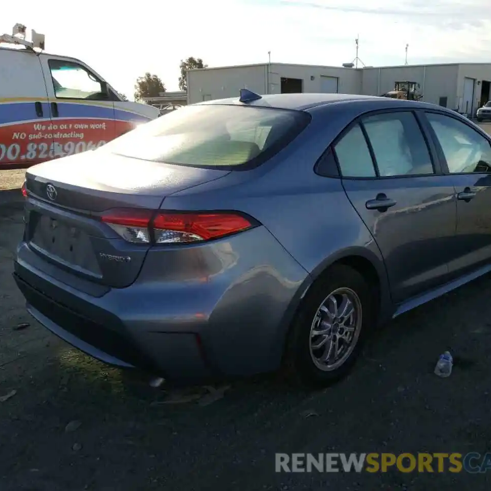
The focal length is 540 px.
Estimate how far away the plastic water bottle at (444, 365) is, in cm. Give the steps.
Edge pixels: (449, 351), (440, 377)
Real size ≈ 16.9 cm
Size in the image = √((449 − 440)² + (377 − 351)²) = 28 px
Distance from the camera = focal length × real size / size in the image = 540 × 16.9 / 28 = 325.9 cm
